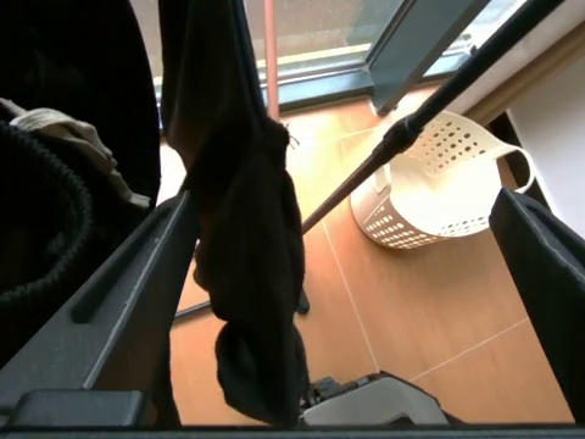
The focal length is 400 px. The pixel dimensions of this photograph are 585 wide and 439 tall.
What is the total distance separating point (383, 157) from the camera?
509mm

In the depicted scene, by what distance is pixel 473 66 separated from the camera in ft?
1.06

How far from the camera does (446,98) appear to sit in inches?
14.48

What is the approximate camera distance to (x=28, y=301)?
14.5 centimetres

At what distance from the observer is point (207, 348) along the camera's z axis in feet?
3.64

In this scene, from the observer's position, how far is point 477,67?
323 millimetres

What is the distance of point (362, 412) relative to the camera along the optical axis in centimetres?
93.7

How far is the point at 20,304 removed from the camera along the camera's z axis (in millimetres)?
142
